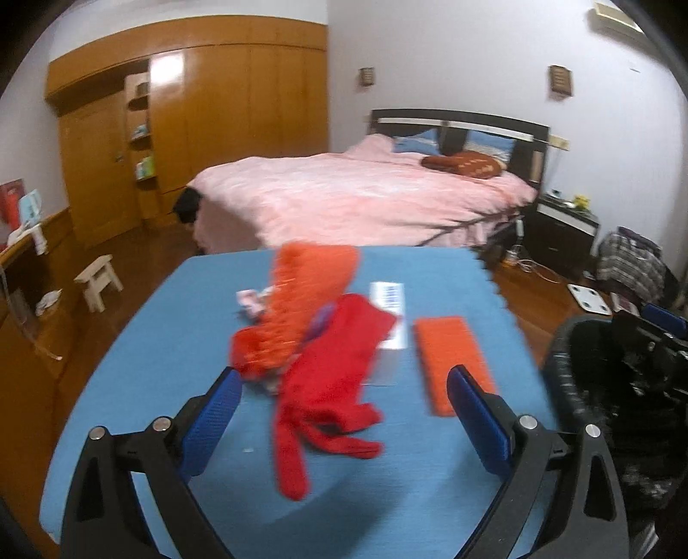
Which sits further from the lens, the spot at (x=136, y=201) or the spot at (x=367, y=419)?

the spot at (x=136, y=201)

Depth reading at the spot at (x=319, y=105)?

~2848 millimeters

If I'm looking through this camera, how far away is the spot at (x=391, y=473)?

~167 millimeters

Camera distance of the spot at (x=124, y=376)?

~229 millimeters

Is the spot at (x=549, y=188) or is the spot at (x=250, y=256) the farther one from the camera?

the spot at (x=549, y=188)

What is the distance between the spot at (x=136, y=201) and the spot at (x=391, y=473), measured point to point?

~3527 millimeters

